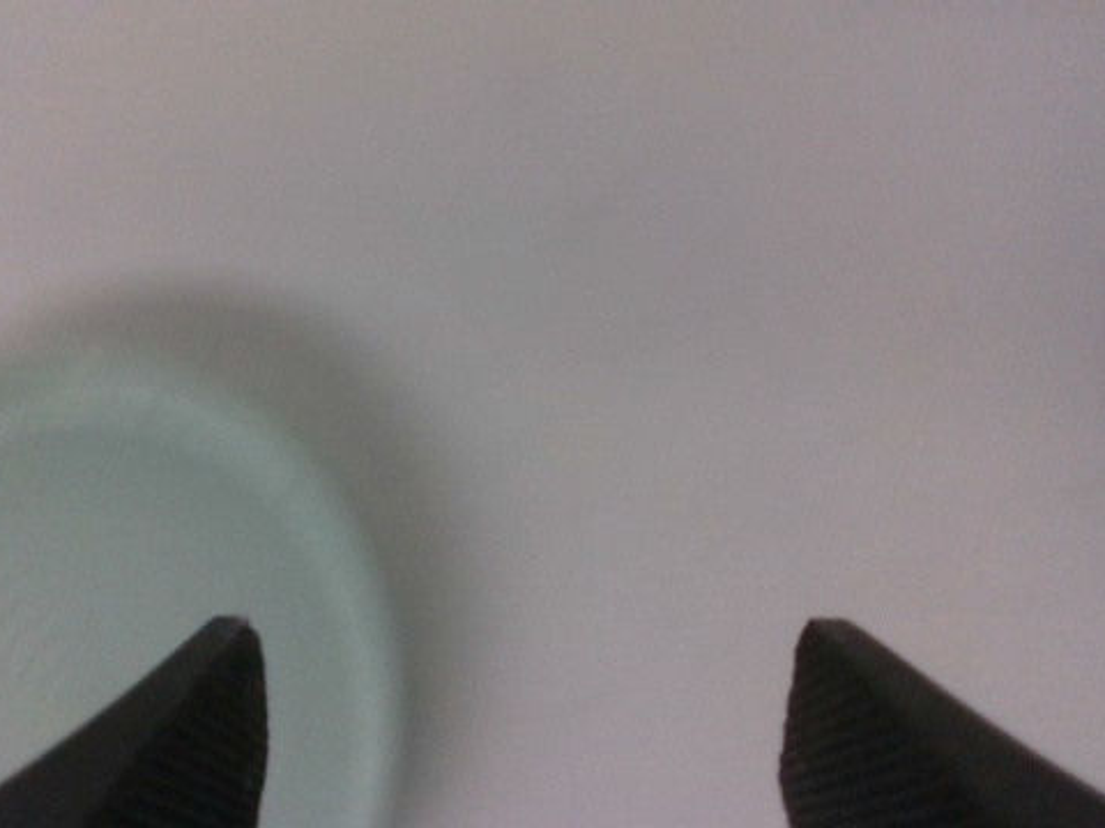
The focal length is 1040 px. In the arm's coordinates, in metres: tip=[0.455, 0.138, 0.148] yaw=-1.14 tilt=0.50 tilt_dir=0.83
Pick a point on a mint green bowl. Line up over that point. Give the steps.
Mint green bowl: at (79, 601)
Spot straight below the gripper: (614, 610)
Offset right in the picture ≈ -0.144 m
Offset up in the picture ≈ 0.000 m
Picture right, in the arm's axes = (cos(yaw), sin(yaw)) = (cos(-1.14), sin(-1.14)) = (0.418, -0.909)
Picture up, in the arm's axes = (-sin(yaw), cos(yaw)) = (0.909, 0.418)
Move = offset right · picture right + offset up · picture up = -0.144 · (0.418, -0.909) + 0.000 · (0.909, 0.418) = (-0.060, 0.131) m
New position = tip + move = (0.455, 0.138) + (-0.060, 0.131) = (0.395, 0.269) m
Length of the move = √((-0.060)² + 0.131²) = 0.144 m
Lined up before moving (within 0.02 m)? 0.144 ≥ 0.02, so no
